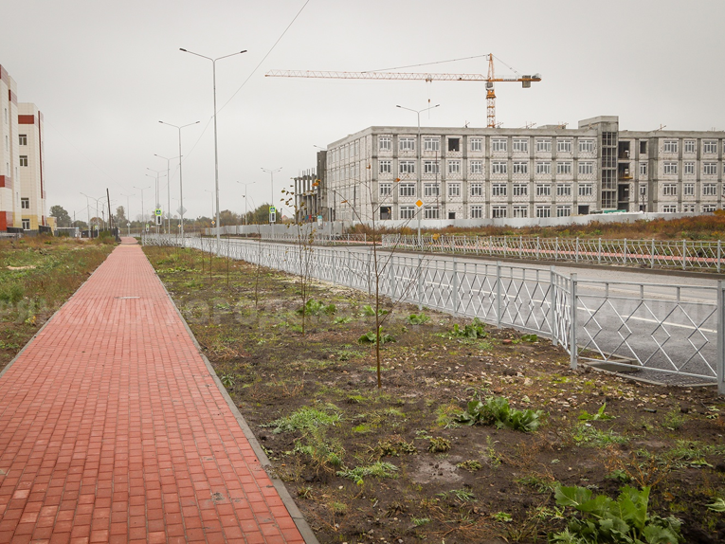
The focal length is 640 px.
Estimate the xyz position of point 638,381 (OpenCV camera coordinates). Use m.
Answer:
(3.17, 1.26, 7.54)

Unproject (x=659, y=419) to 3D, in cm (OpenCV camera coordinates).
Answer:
(277, 138, 612)

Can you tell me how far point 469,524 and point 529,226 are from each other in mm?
51619

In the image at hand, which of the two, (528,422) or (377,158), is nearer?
(528,422)

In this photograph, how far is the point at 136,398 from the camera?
6962mm

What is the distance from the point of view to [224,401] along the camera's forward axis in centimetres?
690

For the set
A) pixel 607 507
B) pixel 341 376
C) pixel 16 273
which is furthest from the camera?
pixel 16 273

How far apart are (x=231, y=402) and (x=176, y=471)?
1.98 meters

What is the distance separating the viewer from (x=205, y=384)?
25.1ft

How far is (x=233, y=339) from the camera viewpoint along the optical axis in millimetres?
10718

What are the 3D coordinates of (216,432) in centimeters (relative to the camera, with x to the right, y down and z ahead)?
(-133, 146, 581)

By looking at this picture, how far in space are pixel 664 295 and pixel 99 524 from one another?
16842 millimetres

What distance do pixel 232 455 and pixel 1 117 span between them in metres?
61.4

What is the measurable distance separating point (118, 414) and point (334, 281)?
15.0m

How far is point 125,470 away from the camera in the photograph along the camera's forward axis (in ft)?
15.9

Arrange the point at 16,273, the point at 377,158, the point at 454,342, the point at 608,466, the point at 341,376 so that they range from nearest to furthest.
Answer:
the point at 608,466 → the point at 341,376 → the point at 454,342 → the point at 16,273 → the point at 377,158

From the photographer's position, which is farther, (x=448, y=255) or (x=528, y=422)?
(x=448, y=255)

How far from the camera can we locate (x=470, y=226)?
6289 centimetres

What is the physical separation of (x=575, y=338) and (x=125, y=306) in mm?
10662

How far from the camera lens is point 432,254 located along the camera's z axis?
39.2 m

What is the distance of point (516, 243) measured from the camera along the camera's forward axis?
35.3 m

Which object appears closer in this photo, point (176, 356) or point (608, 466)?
point (608, 466)

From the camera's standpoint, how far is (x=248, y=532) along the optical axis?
391cm
